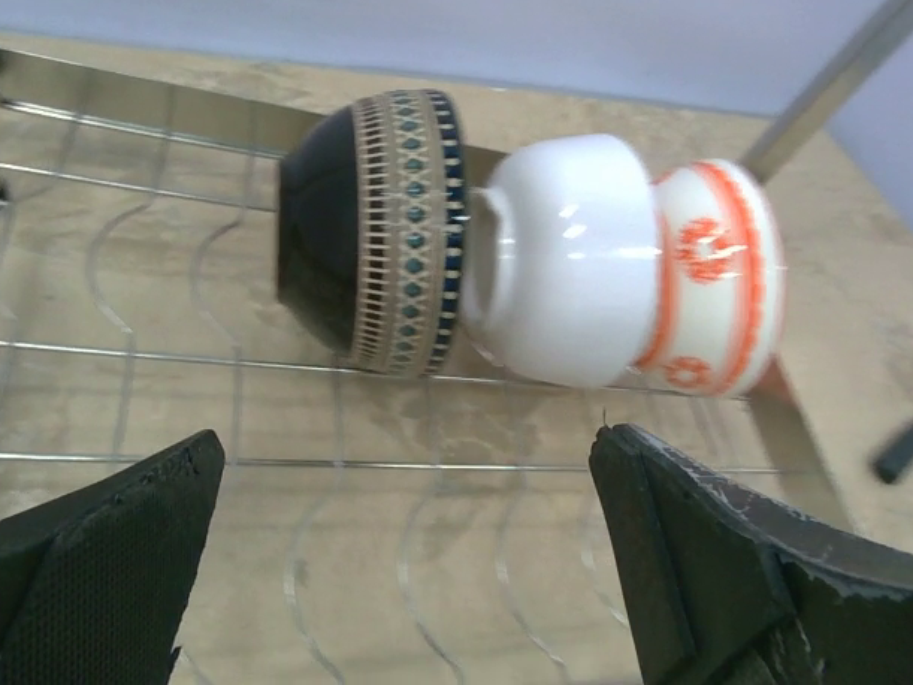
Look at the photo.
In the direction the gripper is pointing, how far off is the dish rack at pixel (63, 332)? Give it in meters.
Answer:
Close to 0.11 m.
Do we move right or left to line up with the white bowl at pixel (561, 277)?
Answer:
That's right.
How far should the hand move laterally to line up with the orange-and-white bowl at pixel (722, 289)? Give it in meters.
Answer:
0.12 m right to line up with the orange-and-white bowl at pixel (722, 289).
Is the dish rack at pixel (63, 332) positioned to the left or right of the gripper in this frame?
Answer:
I'm going with left.
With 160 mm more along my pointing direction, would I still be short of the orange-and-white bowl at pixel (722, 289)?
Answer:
no
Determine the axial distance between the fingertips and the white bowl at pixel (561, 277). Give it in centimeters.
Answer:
About 9 cm along the axis.
